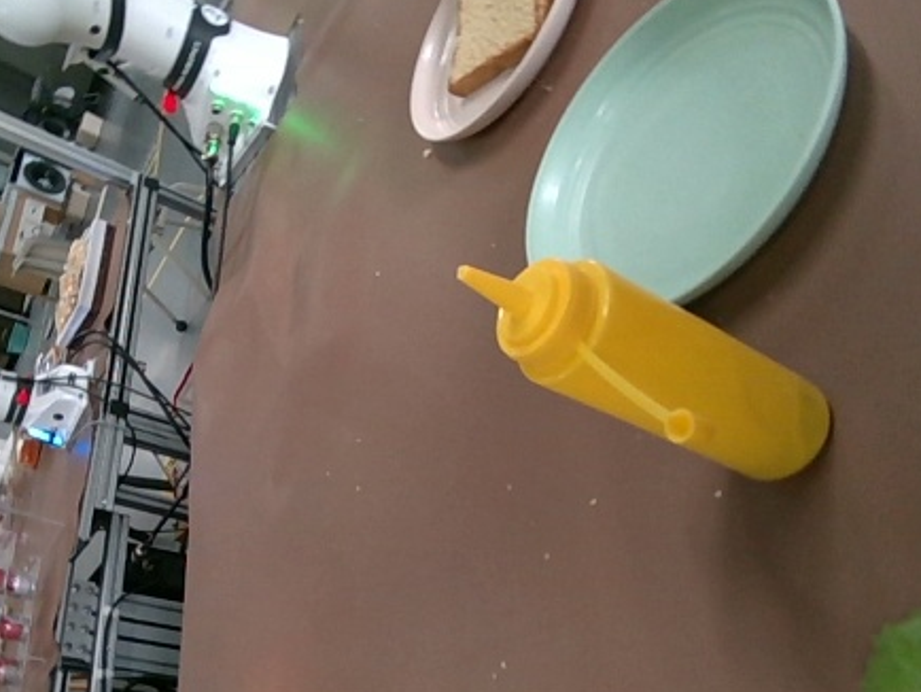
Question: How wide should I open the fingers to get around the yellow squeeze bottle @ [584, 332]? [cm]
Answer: Approximately 4.6 cm

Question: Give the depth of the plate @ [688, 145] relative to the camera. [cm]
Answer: Approximately 44.9 cm

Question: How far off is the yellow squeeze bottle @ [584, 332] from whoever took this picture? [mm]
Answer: Approximately 282 mm

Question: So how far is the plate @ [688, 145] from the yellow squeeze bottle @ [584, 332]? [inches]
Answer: Approximately 9.4 in

